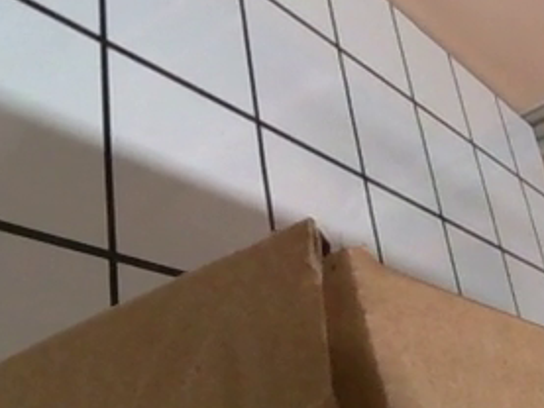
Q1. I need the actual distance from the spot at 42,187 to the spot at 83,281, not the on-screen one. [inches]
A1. Close to 1.4 in.

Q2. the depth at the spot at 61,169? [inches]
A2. Looks like 11.4 in.

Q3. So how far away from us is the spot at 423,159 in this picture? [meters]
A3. It's 0.563 m away.

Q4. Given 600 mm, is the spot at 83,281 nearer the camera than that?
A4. Yes

